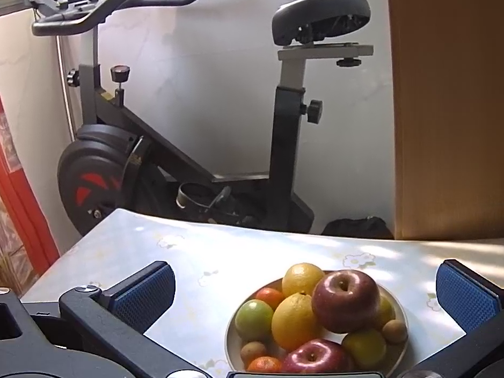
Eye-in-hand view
1. I'm curious, which is larger in real life, the green fruit at <254, 319> or the large red apple?
the large red apple
2. left or right: which way does the green fruit at <254, 319> go to reach the shallow round plate at <393, 356>?
right
3. Imagine someone sliding the large red apple over to the green fruit at <254, 319>. Right or left, in the image?
left
